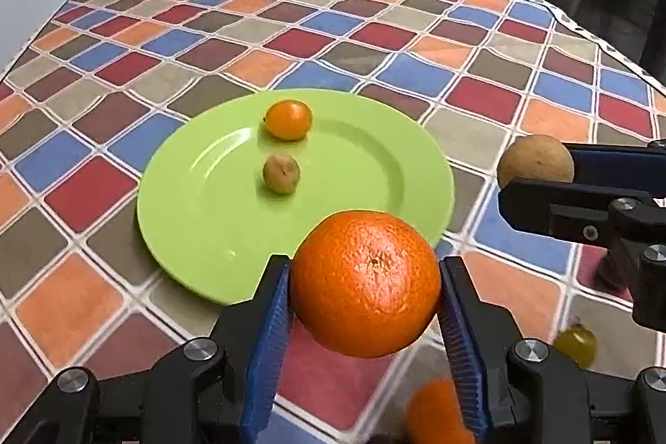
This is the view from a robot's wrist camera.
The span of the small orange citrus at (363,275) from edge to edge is 1.5in.
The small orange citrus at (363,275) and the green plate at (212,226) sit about 7.9in from each other.
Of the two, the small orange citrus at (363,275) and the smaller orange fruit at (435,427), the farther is the smaller orange fruit.
